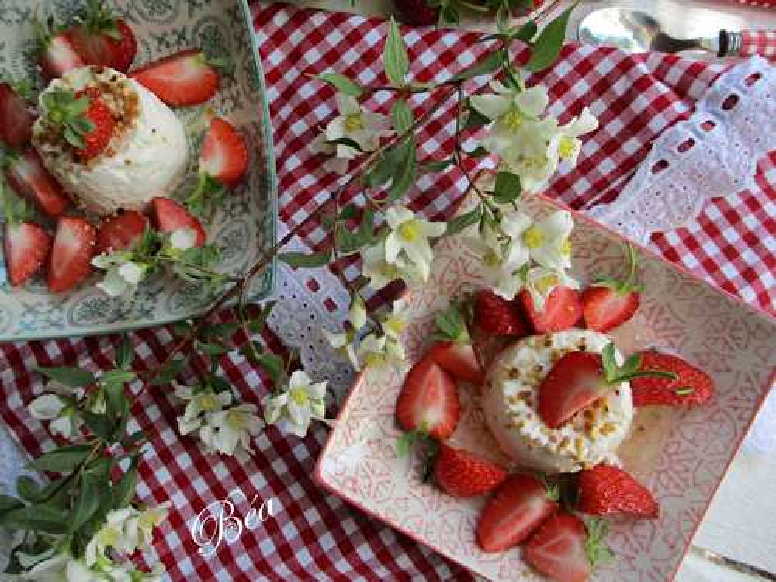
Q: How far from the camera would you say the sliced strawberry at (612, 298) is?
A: ~59.8 cm
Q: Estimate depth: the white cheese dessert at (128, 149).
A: ~58.2 cm
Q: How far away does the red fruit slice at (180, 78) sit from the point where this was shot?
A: ~60.7 cm
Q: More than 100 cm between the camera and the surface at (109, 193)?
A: no
